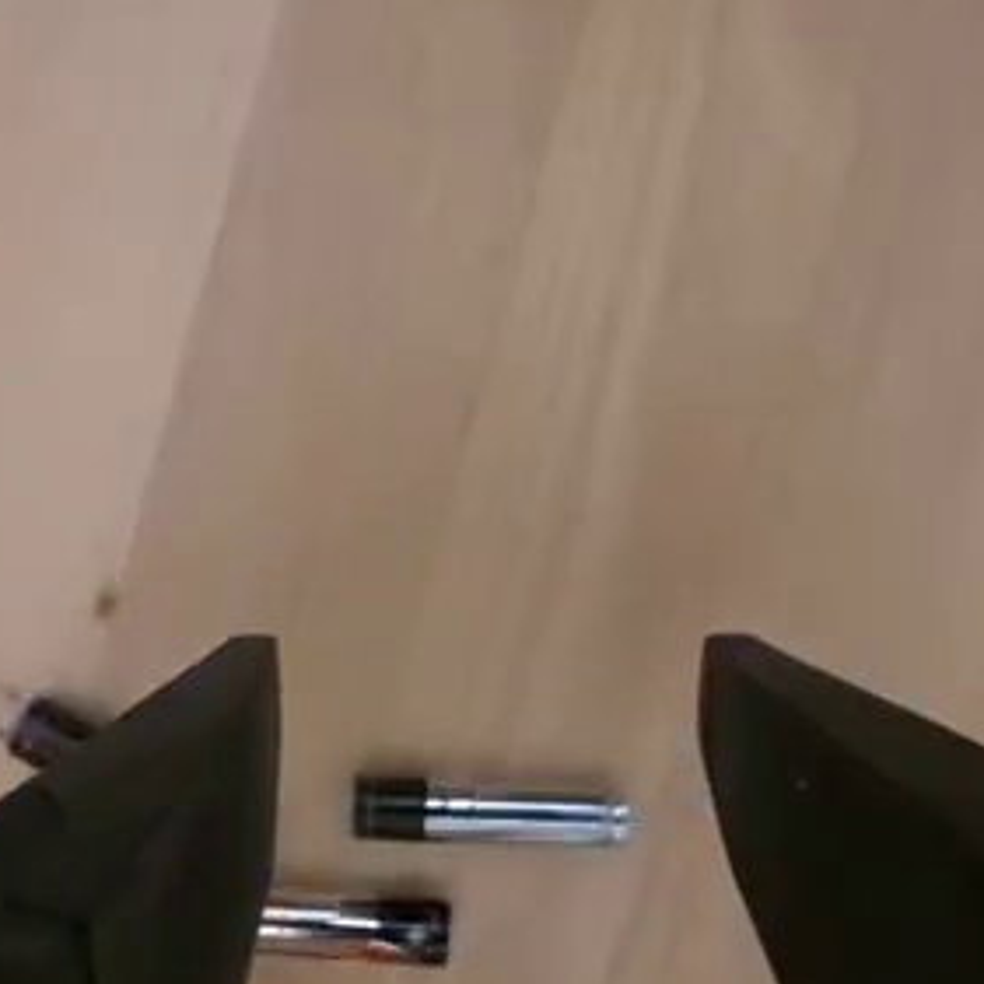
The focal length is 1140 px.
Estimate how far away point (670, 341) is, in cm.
17.5
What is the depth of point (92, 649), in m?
0.176
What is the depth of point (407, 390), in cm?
17.5
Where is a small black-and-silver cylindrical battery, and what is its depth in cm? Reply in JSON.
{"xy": [407, 810], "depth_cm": 17.3}
